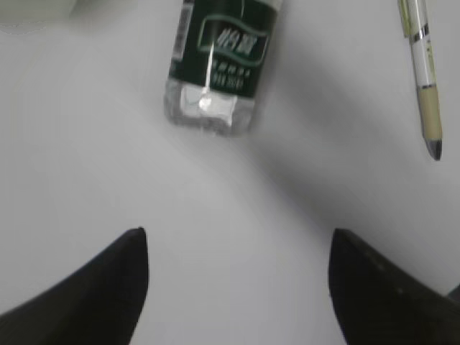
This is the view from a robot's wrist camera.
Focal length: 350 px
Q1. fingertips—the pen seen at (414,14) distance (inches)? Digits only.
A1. 8.3

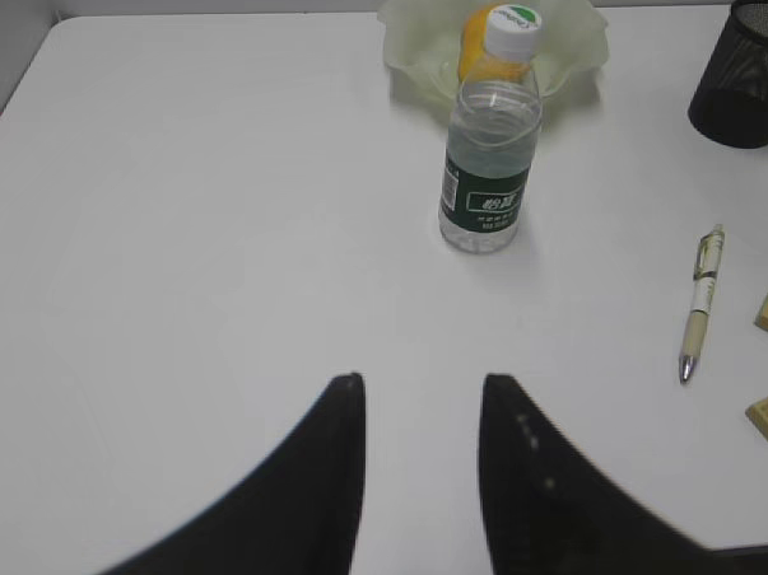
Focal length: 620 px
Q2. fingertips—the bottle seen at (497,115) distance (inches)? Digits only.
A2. 10.9

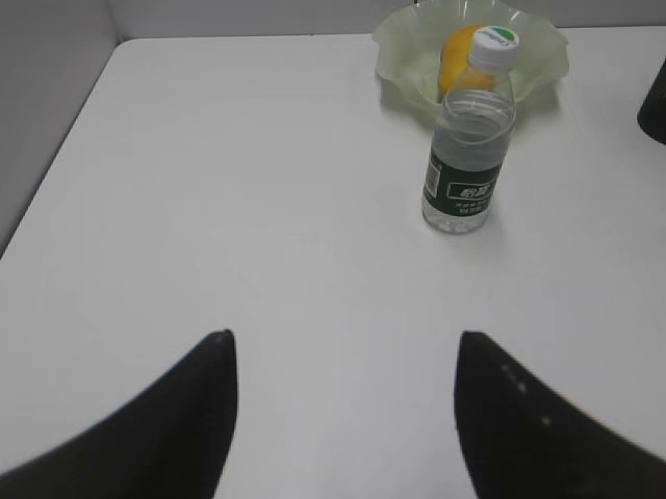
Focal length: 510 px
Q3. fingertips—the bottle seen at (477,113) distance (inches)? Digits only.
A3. 11.3

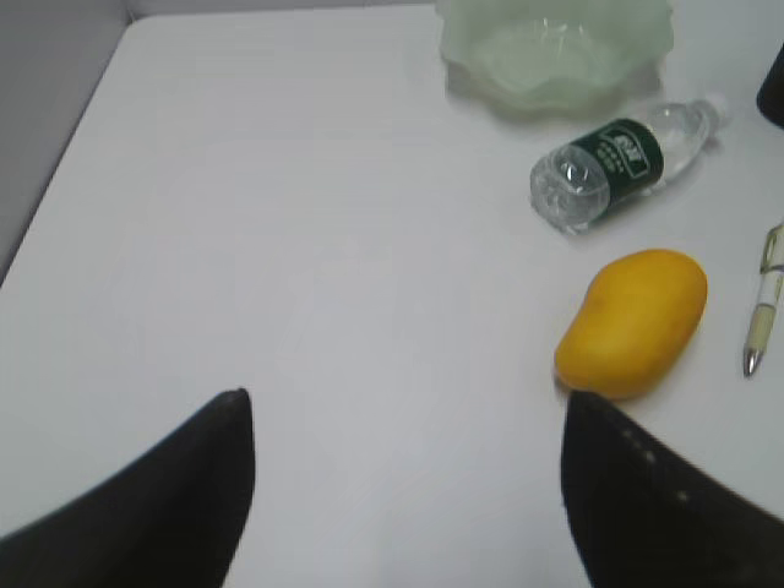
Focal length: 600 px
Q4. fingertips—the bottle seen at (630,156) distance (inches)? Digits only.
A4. 14.1

